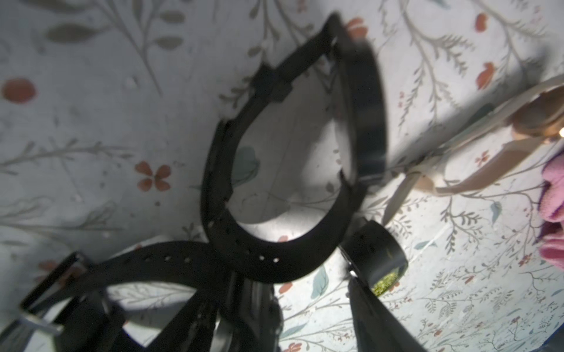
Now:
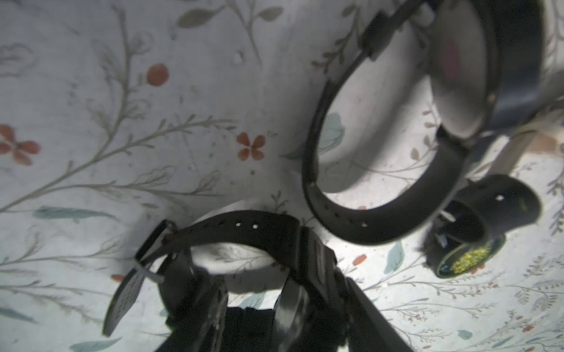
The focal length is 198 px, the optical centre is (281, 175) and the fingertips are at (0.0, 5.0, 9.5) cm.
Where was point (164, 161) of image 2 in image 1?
[35, 190]
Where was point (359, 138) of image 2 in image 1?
[275, 171]
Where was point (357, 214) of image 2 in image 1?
[271, 248]
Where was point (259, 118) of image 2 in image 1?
[162, 147]
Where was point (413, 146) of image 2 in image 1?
[328, 180]
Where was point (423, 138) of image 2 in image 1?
[336, 173]
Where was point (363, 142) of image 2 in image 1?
[279, 175]
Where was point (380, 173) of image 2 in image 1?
[299, 204]
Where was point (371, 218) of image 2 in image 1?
[282, 253]
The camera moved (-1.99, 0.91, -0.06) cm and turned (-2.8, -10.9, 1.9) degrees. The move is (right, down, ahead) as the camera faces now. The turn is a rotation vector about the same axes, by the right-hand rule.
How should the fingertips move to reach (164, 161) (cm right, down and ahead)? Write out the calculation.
In image 1: (35, 190)
Lens distortion: small
Corrected for the turn = (35, 190) rotated by (2.8, 10.9, -1.9) degrees = (114, 185)
Disparity in x = 114 − 164 = -50 px
Pixels from centre = 114 − 281 = -167 px
Depth = (focal length × move right − pixels from centre × move ahead) ÷ disparity = (198 × (-1.99) − (-167) × (-0.06)) ÷ (-50) = (-394.02 − 10.02) ÷ (-50) = -404.04 ÷ (-50) = 8.1 cm
Right of the camera = (x − centre x) × depth ÷ focal length = (164 − 281) × 8.1 ÷ 198 = -4.8 cm
Down from the camera = (y − centre y) × depth ÷ focal length = (161 − 175) × 8.1 ÷ 198 = -0.6 cm
From the fingertips = (right, down, depth) − fingertips = (-4.8, -0.6, 8.1) − (0.0, 5.0, 9.5) = (-4.8, -5.6, -1.4) cm
Would the fingertips close on that exact spot? no
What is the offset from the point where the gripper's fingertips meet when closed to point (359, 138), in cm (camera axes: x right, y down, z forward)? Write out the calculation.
In image 1: (275, 171)
Lens distortion: small
Corrected for the turn = (275, 171) rotated by (2.8, 10.9, -1.9) degrees = (313, 161)
Disparity in x = 313 − 359 = -46 px
Pixels from centre = 313 − 281 = 32 px
Depth = (focal length × move right − pixels from centre × move ahead) ÷ disparity = (198 × (-1.99) − 32 × (-0.06)) ÷ (-46) = (-394.02 − (-1.92)) ÷ (-46) = -392.1 ÷ (-46) = 8.5 cm
Right of the camera = (x − centre x) × depth ÷ focal length = (359 − 281) × 8.5 ÷ 198 = 3.3 cm
Down from the camera = (y − centre y) × depth ÷ focal length = (138 − 175) × 8.5 ÷ 198 = -1.6 cm
From the fingertips = (right, down, depth) − fingertips = (3.3, -1.6, 8.5) − (0.0, 5.0, 9.5) = (3.3, -6.6, -1.0) cm
Would the fingertips close on that exact spot? no
